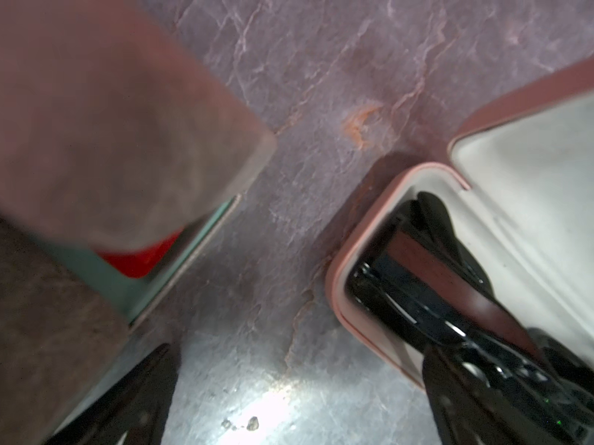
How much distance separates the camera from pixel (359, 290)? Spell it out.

ninety-five millimetres

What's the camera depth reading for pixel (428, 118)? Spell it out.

one hundred eight millimetres

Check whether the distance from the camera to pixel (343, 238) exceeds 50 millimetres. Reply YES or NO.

YES

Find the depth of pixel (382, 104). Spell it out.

one hundred five millimetres

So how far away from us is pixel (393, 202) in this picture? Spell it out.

ninety-three millimetres

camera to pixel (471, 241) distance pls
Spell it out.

one hundred nine millimetres

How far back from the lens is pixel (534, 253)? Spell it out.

ninety-five millimetres

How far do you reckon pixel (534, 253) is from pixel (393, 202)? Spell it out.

fifty-eight millimetres

